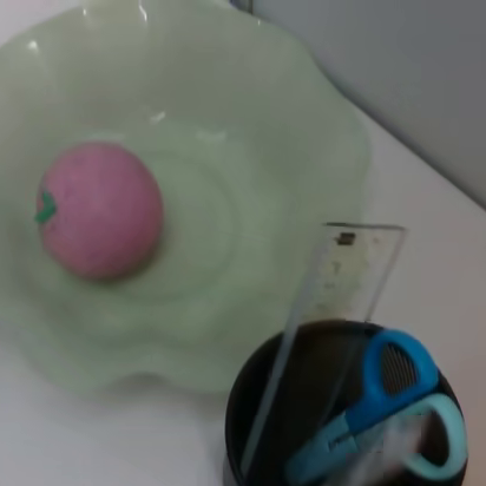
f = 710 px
> Planning a pinch grasp on the pink peach: how wide is it?
Options: 0.061 m | 0.044 m
0.061 m
> Tell me the distance between the camera and the pale green fruit plate.
Options: 0.199 m | 0.382 m
0.382 m
> The pink peach vs the blue scissors, which is nearer the lens?
Options: the pink peach | the blue scissors
the blue scissors
